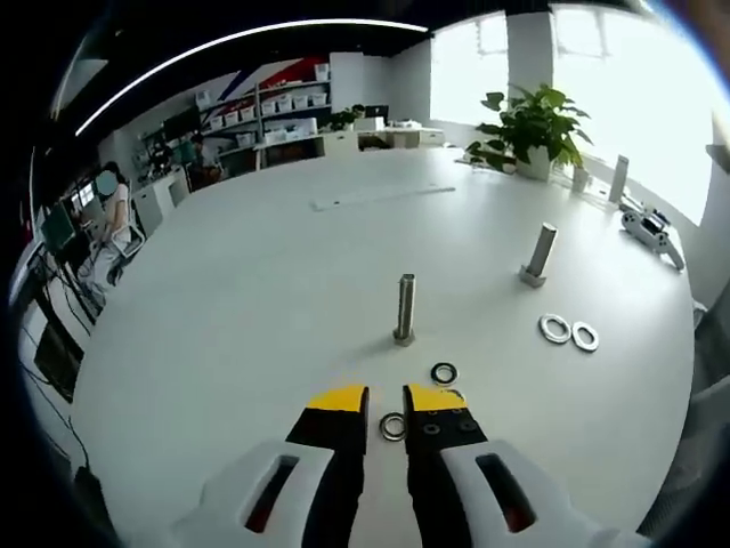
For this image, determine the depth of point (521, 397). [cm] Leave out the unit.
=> 12.5
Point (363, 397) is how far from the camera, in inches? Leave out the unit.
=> 3.7
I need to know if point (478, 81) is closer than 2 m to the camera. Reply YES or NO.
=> NO.
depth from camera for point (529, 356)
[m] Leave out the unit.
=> 0.151
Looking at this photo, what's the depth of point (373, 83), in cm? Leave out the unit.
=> 374.7
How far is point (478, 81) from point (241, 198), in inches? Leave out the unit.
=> 144.4
